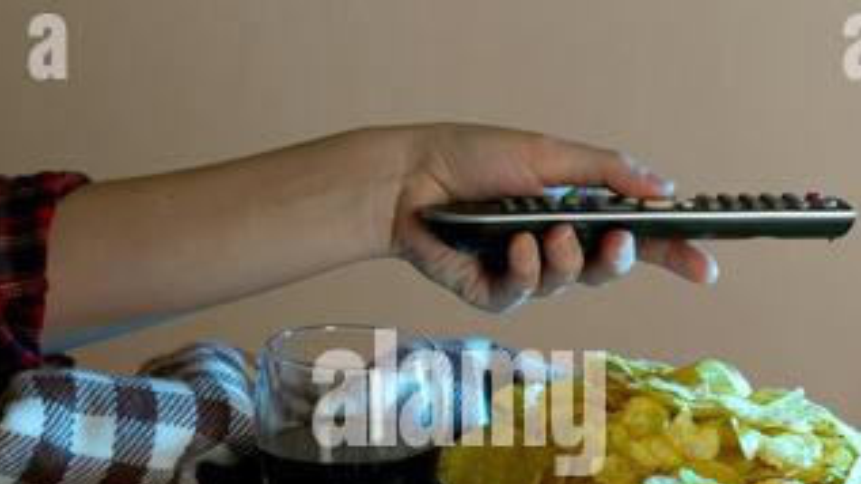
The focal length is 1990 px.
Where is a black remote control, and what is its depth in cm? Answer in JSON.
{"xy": [642, 216], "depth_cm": 78.7}
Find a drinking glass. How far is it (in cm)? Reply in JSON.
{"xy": [349, 477], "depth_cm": 68.2}
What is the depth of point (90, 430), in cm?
70.3
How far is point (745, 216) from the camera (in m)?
0.784
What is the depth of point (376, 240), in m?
0.886
